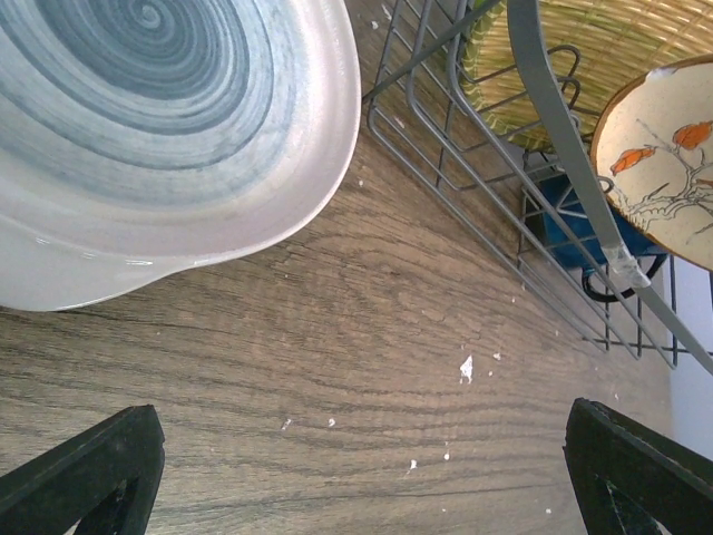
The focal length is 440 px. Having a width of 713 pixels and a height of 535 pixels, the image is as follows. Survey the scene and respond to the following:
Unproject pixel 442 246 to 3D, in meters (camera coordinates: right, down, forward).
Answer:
(0.054, -0.016, 0.290)

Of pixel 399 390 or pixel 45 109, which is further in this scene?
pixel 399 390

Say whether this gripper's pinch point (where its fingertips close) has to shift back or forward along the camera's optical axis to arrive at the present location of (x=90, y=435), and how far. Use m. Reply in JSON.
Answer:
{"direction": "back", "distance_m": 0.020}

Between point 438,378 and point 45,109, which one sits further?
point 438,378

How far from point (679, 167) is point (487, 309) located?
0.481ft

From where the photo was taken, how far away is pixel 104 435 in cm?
7.6

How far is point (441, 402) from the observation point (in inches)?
10.64

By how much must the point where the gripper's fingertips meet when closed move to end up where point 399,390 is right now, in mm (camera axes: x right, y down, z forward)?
(21, 32, 149)

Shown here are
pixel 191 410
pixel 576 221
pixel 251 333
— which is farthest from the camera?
pixel 576 221

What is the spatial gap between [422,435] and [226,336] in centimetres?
13.9

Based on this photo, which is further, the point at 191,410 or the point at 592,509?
the point at 191,410

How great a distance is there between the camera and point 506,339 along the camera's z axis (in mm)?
337

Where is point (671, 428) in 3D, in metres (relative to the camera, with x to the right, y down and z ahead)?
(0.490, 0.248, 0.681)

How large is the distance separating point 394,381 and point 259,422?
87mm

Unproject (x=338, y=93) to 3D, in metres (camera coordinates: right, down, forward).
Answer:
(-0.011, -0.085, 0.208)

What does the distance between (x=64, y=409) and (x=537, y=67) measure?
19.0 cm

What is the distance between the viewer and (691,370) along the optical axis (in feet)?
2.412

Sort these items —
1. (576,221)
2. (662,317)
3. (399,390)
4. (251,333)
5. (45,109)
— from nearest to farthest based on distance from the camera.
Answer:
(45,109)
(251,333)
(399,390)
(662,317)
(576,221)

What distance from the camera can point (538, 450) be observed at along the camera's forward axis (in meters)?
0.356

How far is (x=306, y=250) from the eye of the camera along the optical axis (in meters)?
0.209

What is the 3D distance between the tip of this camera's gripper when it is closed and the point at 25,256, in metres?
0.098

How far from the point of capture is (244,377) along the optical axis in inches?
7.04

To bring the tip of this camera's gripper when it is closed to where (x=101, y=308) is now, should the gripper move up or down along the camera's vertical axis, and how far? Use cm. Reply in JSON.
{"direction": "up", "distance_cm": 2.2}

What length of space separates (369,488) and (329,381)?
0.201 feet

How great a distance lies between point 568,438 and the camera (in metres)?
0.094

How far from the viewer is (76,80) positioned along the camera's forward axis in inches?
5.40

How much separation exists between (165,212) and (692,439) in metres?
0.879
